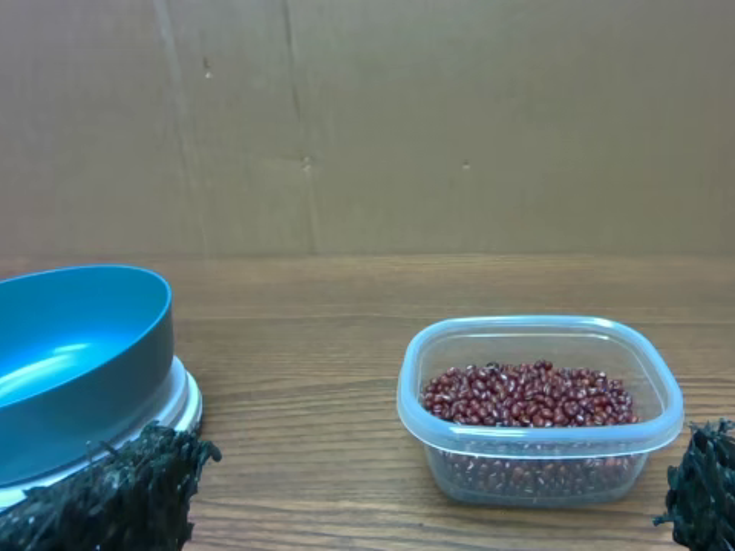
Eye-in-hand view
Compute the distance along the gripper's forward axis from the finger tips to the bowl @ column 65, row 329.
24.2 centimetres forward.
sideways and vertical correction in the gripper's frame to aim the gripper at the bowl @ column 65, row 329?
Shift 28.3 centimetres to the left and 11.9 centimetres down.
